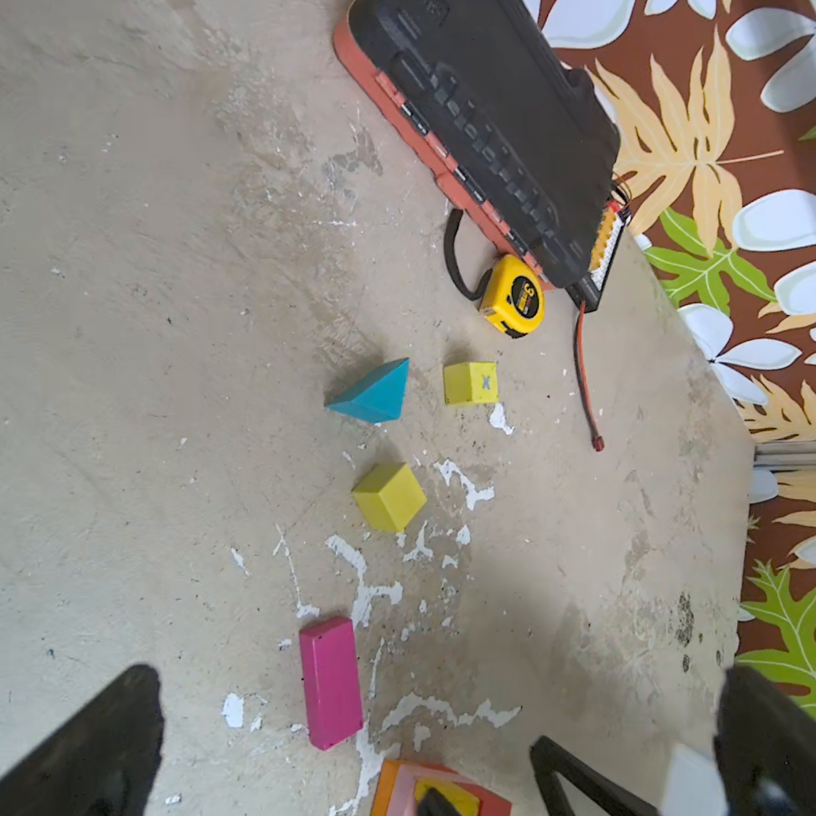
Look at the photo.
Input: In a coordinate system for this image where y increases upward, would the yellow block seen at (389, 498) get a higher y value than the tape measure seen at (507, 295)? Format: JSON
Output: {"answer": "no"}
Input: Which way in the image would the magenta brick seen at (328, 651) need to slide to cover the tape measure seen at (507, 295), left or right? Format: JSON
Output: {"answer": "right"}
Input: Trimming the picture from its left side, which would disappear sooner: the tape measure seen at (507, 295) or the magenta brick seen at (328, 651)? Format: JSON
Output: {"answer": "the magenta brick"}
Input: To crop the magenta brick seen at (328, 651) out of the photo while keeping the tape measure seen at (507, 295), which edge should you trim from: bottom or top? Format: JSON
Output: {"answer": "bottom"}
